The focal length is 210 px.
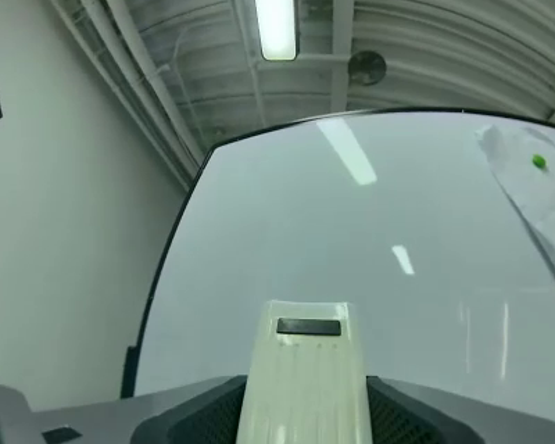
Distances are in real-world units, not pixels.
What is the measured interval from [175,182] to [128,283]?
3.830 feet

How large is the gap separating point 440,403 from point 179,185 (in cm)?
264.9

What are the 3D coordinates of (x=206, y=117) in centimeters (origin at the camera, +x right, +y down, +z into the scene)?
(-65.2, -96.5, 188.5)

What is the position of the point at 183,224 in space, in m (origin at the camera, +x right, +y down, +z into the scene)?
(-0.224, -0.001, 0.497)

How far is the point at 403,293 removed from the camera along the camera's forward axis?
0.217m

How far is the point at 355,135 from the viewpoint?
1.349 feet

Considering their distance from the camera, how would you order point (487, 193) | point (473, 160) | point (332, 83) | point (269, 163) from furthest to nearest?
point (332, 83) → point (269, 163) → point (473, 160) → point (487, 193)

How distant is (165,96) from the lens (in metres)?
1.452

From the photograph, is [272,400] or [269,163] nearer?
[272,400]

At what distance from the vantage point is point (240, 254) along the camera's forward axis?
14.39 inches

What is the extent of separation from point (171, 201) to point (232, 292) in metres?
2.251

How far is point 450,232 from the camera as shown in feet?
0.757

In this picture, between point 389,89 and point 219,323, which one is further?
point 389,89

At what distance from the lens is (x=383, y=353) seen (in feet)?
0.622

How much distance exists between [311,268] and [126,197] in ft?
6.706

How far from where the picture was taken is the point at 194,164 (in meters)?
2.063

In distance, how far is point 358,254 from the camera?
0.272 meters

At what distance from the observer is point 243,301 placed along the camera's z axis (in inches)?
12.24

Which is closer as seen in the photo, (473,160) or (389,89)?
(473,160)

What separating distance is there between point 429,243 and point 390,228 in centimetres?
5.8

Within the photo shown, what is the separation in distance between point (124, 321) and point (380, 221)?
2254mm

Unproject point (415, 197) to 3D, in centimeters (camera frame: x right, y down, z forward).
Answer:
(20.5, -4.5, 28.1)

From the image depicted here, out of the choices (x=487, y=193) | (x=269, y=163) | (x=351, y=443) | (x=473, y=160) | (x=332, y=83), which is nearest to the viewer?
(x=351, y=443)
